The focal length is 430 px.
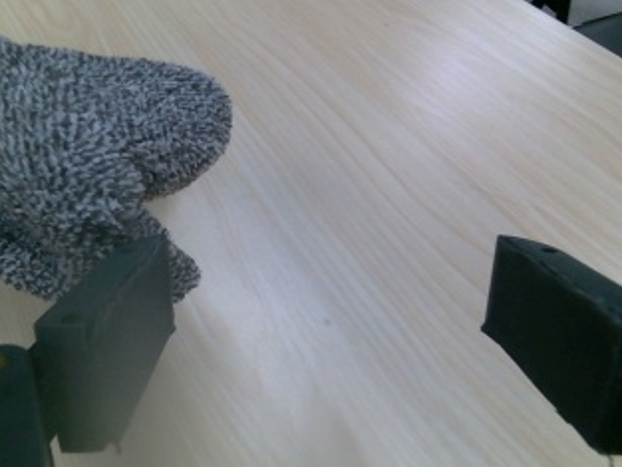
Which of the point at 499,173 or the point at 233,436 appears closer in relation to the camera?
the point at 233,436

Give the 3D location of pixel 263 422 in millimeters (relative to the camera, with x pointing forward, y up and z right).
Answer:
(181, -80, -20)

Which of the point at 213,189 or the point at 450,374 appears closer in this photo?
the point at 450,374

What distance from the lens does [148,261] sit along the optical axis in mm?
77

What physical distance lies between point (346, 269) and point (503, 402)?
0.302 ft

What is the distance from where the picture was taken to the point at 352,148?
0.887 ft

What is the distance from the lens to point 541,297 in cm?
7.4

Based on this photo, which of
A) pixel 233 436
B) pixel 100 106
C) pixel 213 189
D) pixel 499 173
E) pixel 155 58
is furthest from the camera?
pixel 155 58

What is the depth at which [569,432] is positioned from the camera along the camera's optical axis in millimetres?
189

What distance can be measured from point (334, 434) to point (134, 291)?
138mm

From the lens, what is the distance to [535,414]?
0.191m

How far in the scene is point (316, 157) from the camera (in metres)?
0.264

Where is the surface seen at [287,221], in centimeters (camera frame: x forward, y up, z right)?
(23.7, 0.7, -1.3)

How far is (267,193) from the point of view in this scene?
0.810 ft

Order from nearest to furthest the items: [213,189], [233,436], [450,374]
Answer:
[233,436], [450,374], [213,189]

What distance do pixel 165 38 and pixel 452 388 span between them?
30.3 centimetres

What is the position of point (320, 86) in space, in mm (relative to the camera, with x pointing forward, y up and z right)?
(300, 102, 7)

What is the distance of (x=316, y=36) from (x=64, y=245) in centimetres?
27.9

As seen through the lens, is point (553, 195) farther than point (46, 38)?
No

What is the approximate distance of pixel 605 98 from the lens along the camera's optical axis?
312 mm

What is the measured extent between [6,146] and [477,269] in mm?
210

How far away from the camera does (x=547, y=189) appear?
0.861ft
